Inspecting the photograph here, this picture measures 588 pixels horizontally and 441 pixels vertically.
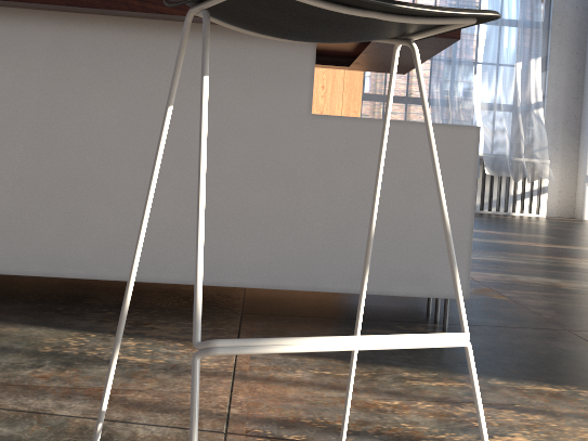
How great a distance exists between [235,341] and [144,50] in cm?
192

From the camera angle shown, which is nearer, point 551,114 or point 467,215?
point 467,215

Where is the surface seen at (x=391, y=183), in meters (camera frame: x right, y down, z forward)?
(0.31, -0.12, 3.00)

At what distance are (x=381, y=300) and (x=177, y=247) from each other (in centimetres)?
102

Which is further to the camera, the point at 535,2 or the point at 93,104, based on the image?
the point at 535,2

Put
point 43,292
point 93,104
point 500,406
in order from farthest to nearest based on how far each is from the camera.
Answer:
point 43,292
point 93,104
point 500,406

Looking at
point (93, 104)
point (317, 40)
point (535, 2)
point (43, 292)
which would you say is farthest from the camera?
point (535, 2)

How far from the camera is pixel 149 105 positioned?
2.96 m

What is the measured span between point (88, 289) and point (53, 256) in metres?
0.57

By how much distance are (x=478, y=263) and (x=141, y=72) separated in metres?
3.11

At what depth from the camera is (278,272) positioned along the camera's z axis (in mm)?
3001

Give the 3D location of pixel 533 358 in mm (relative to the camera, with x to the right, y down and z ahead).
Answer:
(674, 387, 2677)

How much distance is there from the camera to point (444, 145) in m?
3.00

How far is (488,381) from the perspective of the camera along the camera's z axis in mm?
2330

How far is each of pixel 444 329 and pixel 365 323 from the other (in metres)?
0.26

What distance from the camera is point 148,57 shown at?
116 inches

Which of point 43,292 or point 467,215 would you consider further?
point 43,292

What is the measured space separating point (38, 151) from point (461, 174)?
1.30 m

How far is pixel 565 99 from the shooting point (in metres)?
14.5

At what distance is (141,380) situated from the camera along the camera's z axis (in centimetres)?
215

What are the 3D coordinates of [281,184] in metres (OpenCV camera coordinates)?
(-0.04, -0.11, 2.99)

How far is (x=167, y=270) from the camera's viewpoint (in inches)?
118

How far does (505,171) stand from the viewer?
1343cm
